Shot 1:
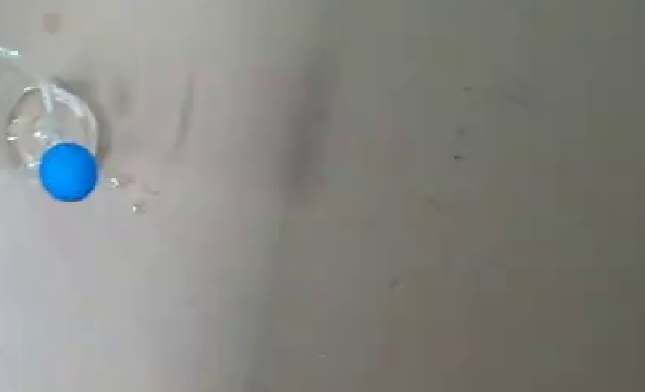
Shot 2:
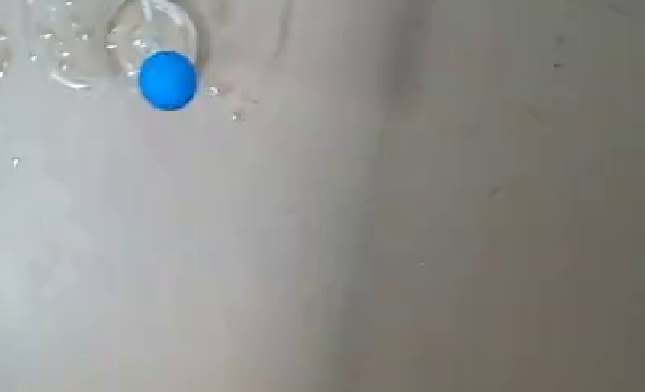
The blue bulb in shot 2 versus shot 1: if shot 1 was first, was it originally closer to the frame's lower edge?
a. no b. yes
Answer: b
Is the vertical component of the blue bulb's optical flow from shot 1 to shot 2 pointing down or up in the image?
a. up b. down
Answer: a
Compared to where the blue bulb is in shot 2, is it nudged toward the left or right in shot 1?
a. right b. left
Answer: b
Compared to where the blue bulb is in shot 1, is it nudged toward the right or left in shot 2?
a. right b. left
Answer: a
